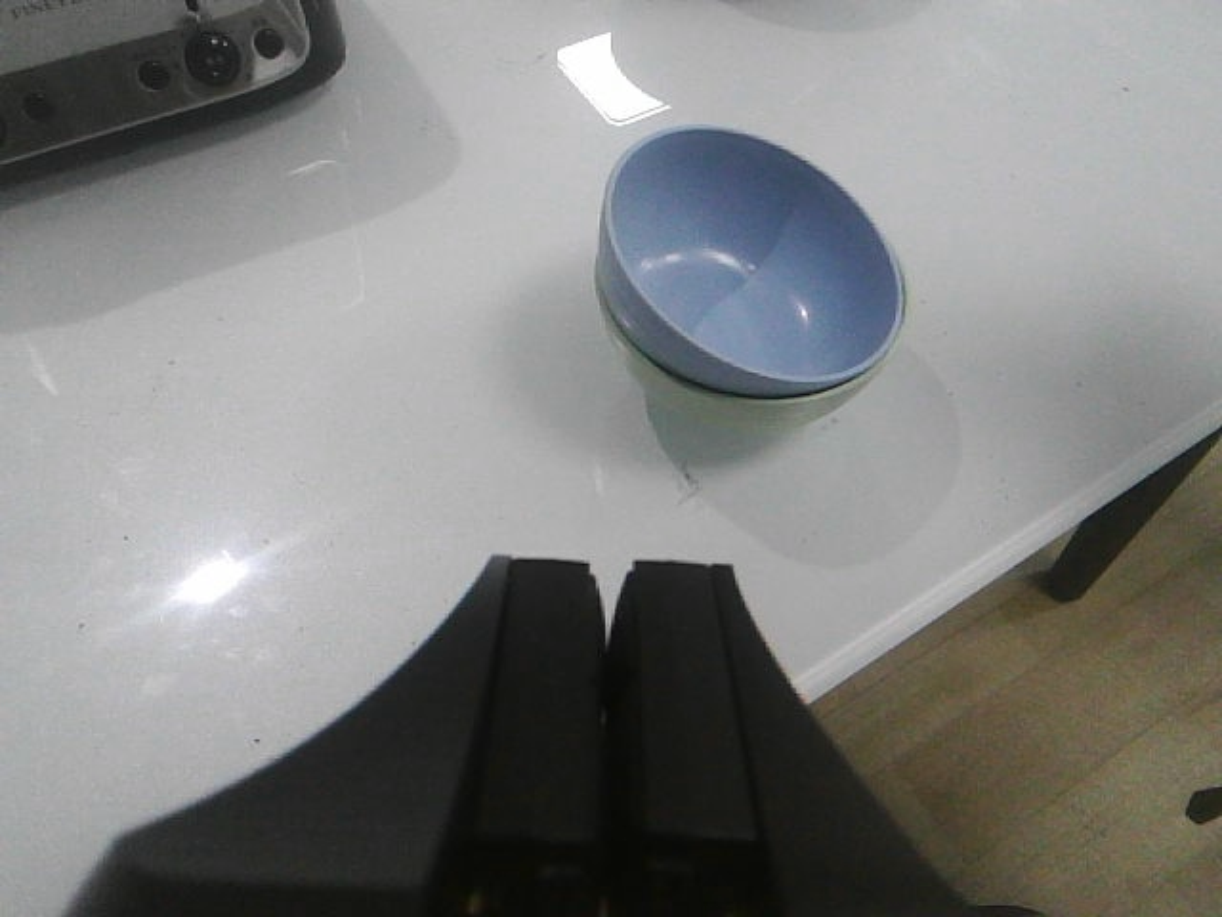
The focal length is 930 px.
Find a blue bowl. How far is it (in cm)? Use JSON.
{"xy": [745, 272], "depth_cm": 44.4}
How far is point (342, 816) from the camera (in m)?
0.07
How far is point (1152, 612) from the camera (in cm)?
120.7
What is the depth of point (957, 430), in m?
0.42
